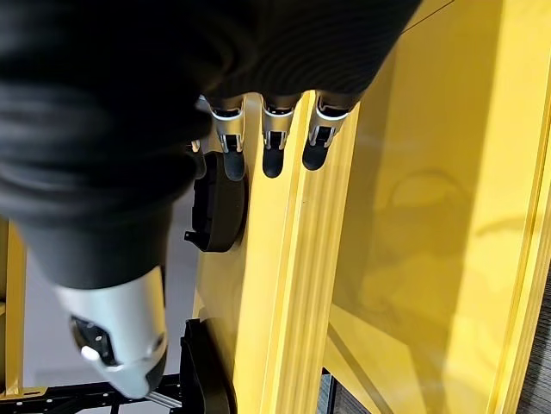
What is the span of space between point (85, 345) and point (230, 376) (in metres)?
0.294

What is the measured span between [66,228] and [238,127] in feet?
0.323

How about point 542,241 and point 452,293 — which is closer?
point 542,241

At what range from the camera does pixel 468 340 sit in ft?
1.295

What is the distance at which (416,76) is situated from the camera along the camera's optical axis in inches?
19.50

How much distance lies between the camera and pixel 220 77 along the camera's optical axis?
0.060 metres

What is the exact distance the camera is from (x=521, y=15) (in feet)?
1.132

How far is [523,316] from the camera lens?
1.101ft

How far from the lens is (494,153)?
0.375 meters

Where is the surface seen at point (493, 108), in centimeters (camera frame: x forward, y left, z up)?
(37.8, -32.2, 15.6)

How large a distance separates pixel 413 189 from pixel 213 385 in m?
0.451

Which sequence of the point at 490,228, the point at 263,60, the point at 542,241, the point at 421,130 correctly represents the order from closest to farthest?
the point at 263,60 → the point at 542,241 → the point at 490,228 → the point at 421,130

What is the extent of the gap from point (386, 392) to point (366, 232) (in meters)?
0.316

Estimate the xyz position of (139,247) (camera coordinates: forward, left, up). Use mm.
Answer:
(61, 28, -6)

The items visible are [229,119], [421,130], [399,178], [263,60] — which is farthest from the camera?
[399,178]

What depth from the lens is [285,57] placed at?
68 millimetres

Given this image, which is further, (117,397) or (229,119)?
(117,397)

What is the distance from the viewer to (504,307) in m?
0.355

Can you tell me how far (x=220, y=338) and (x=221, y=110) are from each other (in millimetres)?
328

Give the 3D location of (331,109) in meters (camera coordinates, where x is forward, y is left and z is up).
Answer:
(0.108, -0.027, 0.044)

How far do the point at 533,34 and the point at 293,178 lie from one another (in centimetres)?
39.8

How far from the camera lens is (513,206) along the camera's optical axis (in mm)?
352

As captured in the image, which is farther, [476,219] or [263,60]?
[476,219]
